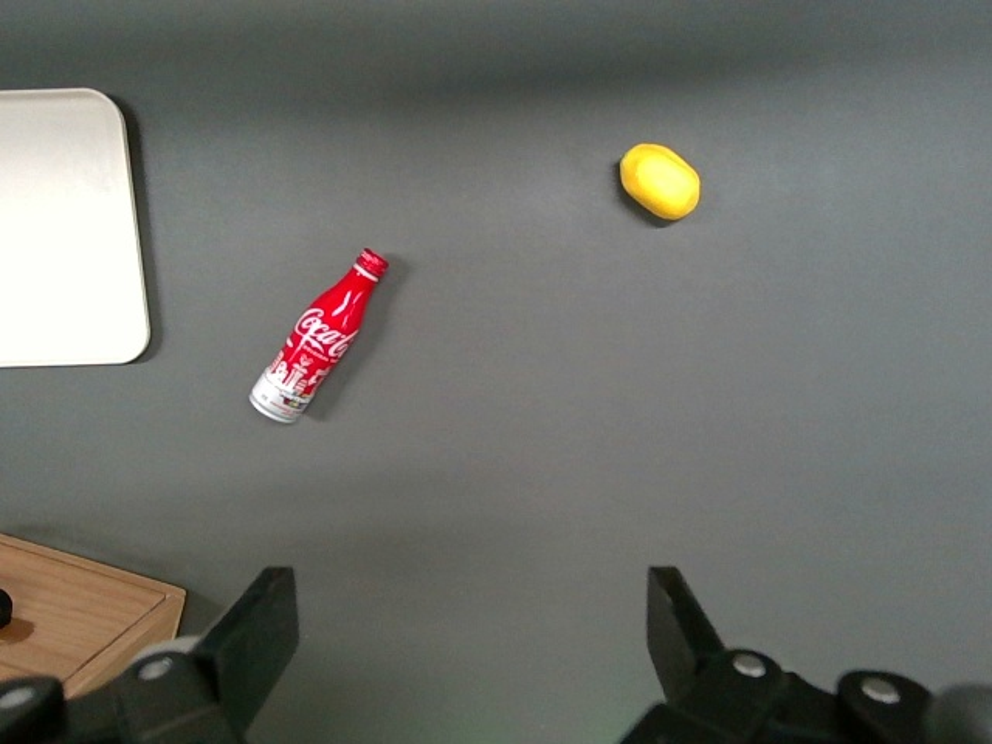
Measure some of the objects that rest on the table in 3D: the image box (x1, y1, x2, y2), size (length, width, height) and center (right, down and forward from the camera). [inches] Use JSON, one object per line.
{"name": "red Coca-Cola bottle", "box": [250, 248, 388, 423], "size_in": [7.6, 2.1, 1.3], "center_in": [-6.7, -1.4, 23.3]}

